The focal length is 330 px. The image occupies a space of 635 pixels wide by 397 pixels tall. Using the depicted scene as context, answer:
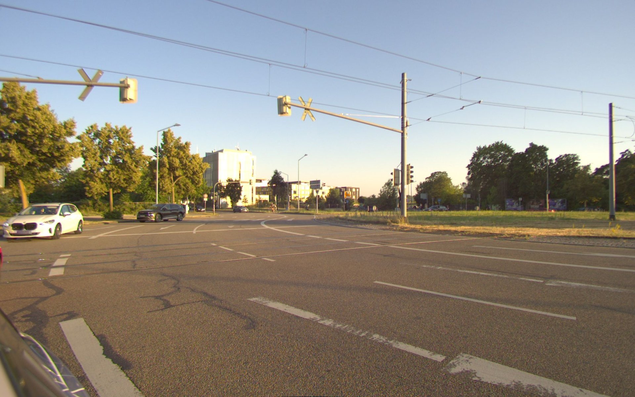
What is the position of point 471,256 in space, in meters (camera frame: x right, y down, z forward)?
(4.14, 1.49, 8.59)

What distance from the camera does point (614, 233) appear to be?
13.9 meters

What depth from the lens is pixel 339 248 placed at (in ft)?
34.5

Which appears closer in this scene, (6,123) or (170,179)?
(6,123)

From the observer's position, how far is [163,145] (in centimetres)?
4057

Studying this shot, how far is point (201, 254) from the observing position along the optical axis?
9.72 m

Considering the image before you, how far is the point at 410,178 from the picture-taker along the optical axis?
63.2 ft

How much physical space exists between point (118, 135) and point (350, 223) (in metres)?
24.8

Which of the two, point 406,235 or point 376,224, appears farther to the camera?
point 376,224

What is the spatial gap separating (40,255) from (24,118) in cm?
1644

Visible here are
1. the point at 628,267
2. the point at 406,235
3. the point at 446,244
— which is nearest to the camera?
the point at 628,267

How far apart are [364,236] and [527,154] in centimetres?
7775

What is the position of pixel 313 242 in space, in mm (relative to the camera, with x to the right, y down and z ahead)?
(33, 1603, 12115)

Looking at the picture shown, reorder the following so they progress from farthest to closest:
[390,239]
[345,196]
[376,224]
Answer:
[345,196], [376,224], [390,239]

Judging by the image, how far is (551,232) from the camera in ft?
47.4

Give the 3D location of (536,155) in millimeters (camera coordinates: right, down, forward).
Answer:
(50282, -9003, 74032)

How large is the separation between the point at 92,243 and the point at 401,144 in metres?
16.0

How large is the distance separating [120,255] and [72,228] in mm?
8684

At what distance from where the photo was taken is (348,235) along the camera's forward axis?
48.0 feet

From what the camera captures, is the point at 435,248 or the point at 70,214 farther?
the point at 70,214

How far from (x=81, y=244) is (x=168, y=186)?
2716 centimetres

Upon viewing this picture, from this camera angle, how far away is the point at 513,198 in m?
79.6

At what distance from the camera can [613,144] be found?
24.6 metres
